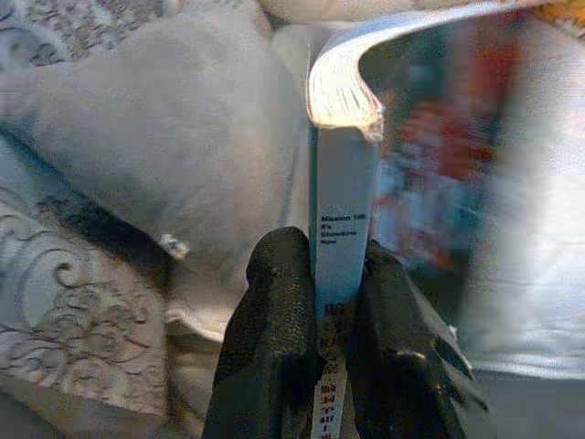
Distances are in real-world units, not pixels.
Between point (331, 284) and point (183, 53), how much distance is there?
42.6 cm

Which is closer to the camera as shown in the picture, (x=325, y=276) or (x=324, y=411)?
(x=325, y=276)

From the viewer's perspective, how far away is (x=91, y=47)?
0.465 meters

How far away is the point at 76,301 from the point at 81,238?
0.191 ft

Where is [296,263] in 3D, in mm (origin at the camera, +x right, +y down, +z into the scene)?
(0, 8, 75)

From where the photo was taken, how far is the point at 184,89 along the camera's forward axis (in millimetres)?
393

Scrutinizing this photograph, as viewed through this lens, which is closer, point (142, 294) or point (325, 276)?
point (325, 276)

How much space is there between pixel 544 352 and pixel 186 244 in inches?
14.58

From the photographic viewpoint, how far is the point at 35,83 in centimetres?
34.2

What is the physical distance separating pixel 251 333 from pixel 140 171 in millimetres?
307

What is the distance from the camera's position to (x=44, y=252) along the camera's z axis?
1.051 feet

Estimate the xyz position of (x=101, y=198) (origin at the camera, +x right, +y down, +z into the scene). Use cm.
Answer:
(-16.7, -2.0, 32.0)

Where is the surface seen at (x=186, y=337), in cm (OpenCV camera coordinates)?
(-12.5, 13.3, 42.9)

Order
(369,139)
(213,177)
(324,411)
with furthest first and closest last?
1. (213,177)
2. (324,411)
3. (369,139)

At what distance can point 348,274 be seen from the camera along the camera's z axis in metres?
0.071

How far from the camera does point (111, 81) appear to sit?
1.147ft

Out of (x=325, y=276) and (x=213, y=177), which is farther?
(x=213, y=177)

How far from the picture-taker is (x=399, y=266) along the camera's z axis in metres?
0.076

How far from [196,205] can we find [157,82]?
133mm

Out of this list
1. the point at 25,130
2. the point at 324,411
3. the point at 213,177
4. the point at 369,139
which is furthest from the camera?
the point at 213,177

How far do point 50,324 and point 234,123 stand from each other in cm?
26.4

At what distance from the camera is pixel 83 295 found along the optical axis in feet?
1.108

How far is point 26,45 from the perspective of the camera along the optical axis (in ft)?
1.256
